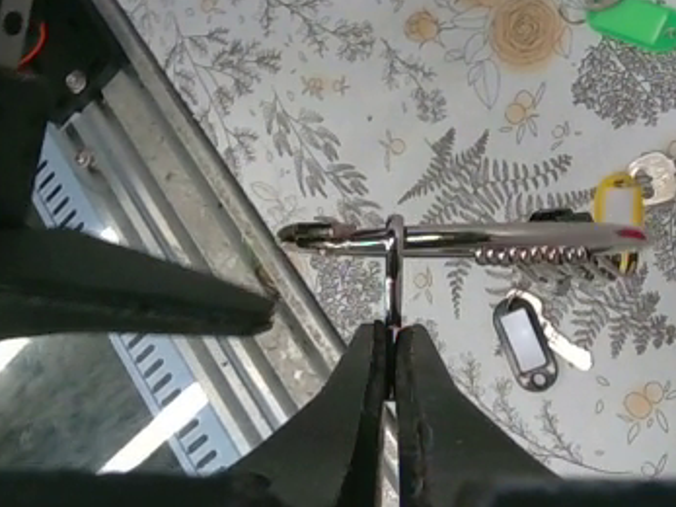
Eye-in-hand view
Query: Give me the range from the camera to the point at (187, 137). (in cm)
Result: Somewhere near 47.7 cm.
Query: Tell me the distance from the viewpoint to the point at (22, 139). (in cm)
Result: About 19.8 cm.
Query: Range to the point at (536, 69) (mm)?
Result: Approximately 377 mm.
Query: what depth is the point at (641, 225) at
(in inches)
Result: 13.8 in.
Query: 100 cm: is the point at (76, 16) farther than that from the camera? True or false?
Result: False.
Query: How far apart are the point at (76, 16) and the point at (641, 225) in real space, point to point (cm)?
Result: ~37.9 cm
